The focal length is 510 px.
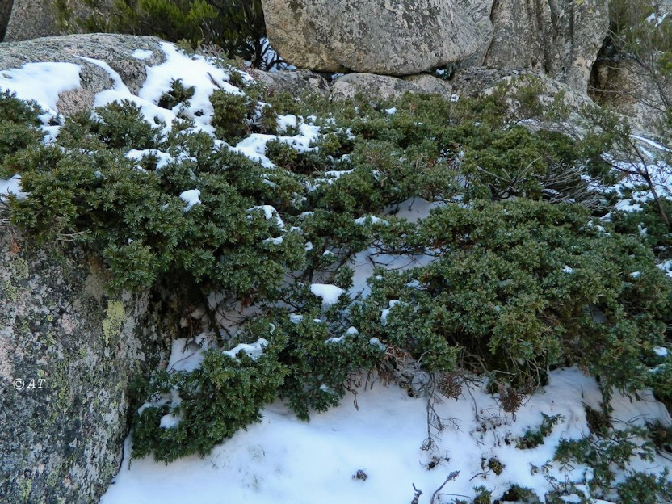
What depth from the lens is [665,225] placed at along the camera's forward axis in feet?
13.7

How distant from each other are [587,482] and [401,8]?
20.9 feet

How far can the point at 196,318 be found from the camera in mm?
3806

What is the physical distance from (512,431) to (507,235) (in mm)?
1348

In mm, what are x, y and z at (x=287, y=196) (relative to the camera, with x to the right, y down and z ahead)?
(-383, -431, 3928)

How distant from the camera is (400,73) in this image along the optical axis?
24.4 feet

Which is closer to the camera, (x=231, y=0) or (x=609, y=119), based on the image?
(x=609, y=119)

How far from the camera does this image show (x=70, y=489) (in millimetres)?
2652

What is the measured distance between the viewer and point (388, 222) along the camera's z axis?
394 centimetres

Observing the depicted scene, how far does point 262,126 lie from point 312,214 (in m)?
1.37

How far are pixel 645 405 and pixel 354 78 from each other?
5.24 m

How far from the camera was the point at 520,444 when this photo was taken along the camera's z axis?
3.34 meters

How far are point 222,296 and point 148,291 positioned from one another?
1.89 feet

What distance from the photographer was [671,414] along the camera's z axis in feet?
11.4

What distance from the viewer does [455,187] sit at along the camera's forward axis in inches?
171

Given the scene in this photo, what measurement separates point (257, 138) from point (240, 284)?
179 cm

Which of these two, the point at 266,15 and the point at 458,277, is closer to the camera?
the point at 458,277

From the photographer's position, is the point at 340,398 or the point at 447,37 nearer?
the point at 340,398

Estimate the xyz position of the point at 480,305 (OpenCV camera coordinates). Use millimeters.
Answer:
(930, 345, 3269)

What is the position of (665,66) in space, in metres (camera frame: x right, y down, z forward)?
(2.68, -1.51, 4.18)

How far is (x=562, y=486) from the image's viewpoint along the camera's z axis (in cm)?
313

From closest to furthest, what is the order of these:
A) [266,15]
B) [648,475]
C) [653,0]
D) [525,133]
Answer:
[648,475], [525,133], [266,15], [653,0]

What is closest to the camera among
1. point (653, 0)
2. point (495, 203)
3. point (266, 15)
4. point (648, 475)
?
point (648, 475)
